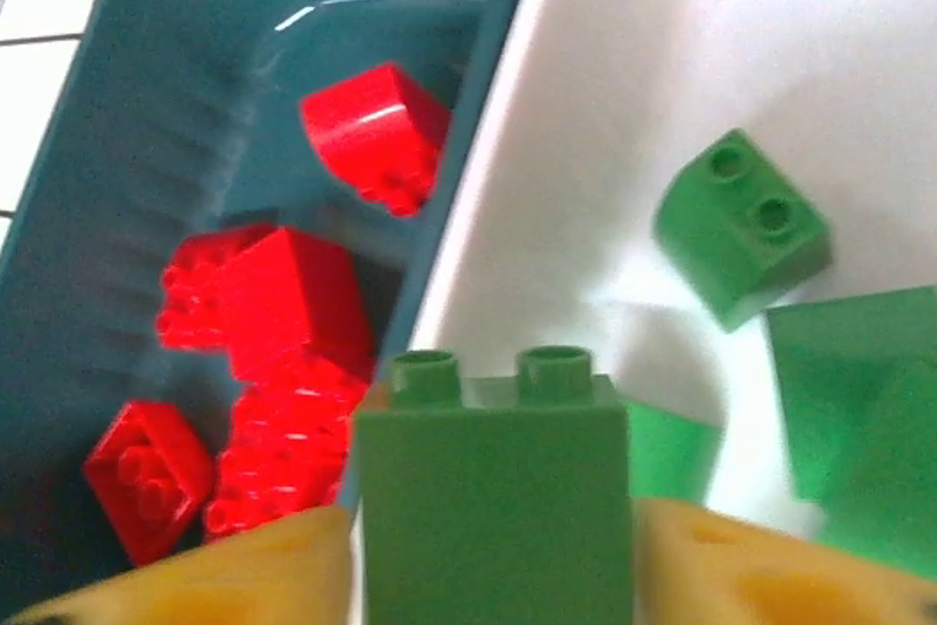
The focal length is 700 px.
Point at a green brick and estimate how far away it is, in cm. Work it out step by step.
Pixel: (493, 532)
Edges: (363, 528), (630, 522)
Size in the image = √((630 − 363)² + (528 − 522)²) = 267 px
Actual size ≈ 2.9 cm
Depth = focal length × actual size / size in the image = 700 × 2.9 / 267 = 7.6 cm
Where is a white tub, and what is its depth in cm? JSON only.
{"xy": [831, 27], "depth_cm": 18.0}
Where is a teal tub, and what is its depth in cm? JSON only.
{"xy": [87, 206], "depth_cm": 23.8}
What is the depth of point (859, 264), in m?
0.165
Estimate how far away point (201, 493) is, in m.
0.223
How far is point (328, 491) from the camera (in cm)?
19.1
